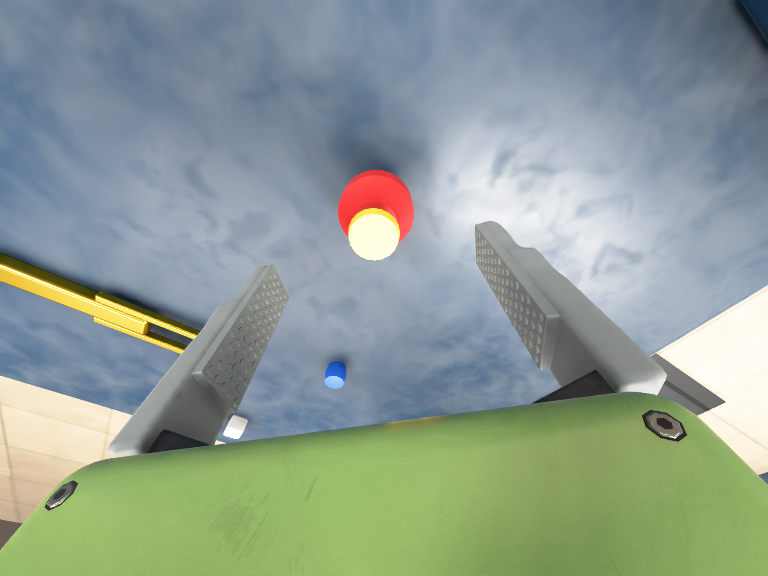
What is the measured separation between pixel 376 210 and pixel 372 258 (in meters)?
0.026

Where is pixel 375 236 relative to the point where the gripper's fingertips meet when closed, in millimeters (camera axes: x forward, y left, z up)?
(2, 0, 14)

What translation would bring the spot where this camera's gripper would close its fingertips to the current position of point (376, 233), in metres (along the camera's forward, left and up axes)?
(0.001, -0.001, 0.016)

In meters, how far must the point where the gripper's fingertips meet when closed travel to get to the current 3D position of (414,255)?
0.097

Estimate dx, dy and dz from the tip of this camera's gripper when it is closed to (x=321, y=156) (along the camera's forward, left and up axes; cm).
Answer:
(5.0, 3.9, 7.8)

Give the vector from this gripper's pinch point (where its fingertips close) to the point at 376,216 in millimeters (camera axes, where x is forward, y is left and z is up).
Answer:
(-4, -1, 23)

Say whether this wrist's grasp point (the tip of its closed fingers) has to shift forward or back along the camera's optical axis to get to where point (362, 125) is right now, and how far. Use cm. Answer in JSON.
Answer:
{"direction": "forward", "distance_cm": 4.0}

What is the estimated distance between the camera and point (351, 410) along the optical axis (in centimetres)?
35.5

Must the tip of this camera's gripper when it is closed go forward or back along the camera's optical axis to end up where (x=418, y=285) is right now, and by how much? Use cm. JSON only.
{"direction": "forward", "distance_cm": 10.7}

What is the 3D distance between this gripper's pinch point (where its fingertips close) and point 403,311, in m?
0.130

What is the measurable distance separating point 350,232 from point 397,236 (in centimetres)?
2.4

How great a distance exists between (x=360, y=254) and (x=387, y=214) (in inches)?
1.01

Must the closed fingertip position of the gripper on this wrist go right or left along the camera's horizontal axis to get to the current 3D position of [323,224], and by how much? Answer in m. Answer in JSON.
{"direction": "left", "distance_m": 0.043}

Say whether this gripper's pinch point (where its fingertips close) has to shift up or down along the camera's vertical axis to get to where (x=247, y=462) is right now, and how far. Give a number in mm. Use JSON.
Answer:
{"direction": "down", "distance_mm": 41}

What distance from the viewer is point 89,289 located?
0.254 meters

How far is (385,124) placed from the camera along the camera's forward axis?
0.606ft

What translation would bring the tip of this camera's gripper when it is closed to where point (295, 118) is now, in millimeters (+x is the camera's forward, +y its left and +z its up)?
(38, 53, 97)

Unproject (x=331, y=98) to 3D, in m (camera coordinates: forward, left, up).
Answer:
(0.177, 0.033, 0.119)

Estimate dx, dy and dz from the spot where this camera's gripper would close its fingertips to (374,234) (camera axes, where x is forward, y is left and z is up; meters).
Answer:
(0.001, 0.000, 0.015)

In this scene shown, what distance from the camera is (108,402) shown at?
35.1 centimetres
